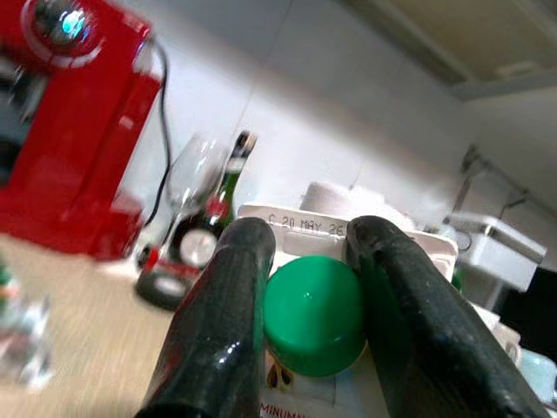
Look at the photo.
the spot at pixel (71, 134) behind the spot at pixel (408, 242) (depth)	31.8 centimeters
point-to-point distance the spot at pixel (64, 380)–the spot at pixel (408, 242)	22.6 centimeters
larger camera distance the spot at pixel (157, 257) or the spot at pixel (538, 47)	The spot at pixel (538, 47)
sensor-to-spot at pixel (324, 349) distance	7.4 centimeters
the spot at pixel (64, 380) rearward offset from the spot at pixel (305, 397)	12.1 centimeters
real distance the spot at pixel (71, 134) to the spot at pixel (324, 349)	41.7 centimeters
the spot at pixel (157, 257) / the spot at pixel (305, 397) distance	42.3 centimeters
